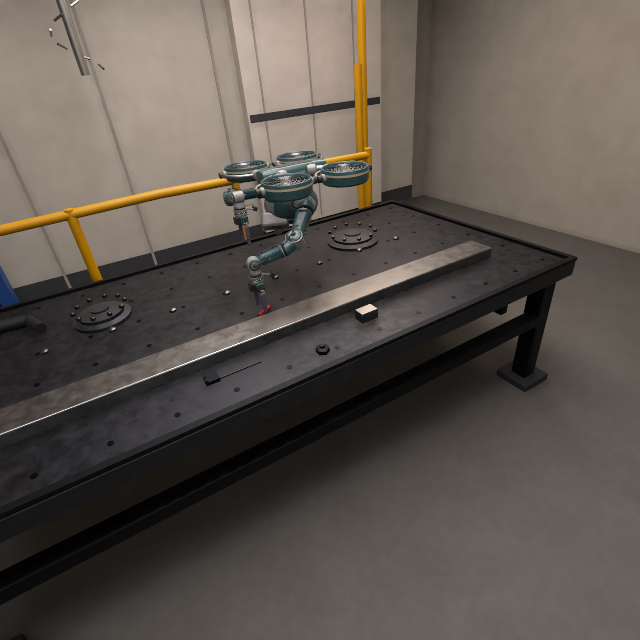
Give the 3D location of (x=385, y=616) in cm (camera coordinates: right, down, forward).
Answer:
(26.0, 117.8, 161.7)

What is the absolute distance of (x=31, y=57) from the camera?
3058mm

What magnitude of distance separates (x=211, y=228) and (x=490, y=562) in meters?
3.758

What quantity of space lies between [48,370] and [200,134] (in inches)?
113.80

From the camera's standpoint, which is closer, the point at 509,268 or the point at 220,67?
the point at 509,268

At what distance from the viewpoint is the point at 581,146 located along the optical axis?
4229 millimetres

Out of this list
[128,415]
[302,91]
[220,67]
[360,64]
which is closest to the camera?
[128,415]

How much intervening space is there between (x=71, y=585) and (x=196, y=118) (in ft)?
11.969

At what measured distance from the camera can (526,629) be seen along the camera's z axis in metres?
1.543

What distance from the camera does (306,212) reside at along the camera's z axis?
1948 millimetres

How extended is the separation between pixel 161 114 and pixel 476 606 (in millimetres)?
4136

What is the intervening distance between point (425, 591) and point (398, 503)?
0.403 metres

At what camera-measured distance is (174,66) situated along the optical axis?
353.8 cm

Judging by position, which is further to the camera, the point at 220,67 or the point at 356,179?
the point at 220,67

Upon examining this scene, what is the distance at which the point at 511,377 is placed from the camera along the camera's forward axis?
8.693ft

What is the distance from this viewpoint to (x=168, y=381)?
5.306ft

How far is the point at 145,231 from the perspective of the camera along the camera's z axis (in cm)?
397.5

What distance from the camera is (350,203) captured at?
4.927 m

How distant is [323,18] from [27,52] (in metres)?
2.529

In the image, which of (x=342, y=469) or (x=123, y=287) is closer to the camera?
(x=342, y=469)

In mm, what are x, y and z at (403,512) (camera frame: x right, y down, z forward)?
(406, 936, 1980)

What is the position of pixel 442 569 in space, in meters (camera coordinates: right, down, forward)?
(0.526, 1.071, 1.747)

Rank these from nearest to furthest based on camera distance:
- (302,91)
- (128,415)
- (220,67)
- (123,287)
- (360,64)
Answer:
(128,415) < (123,287) < (360,64) < (220,67) < (302,91)
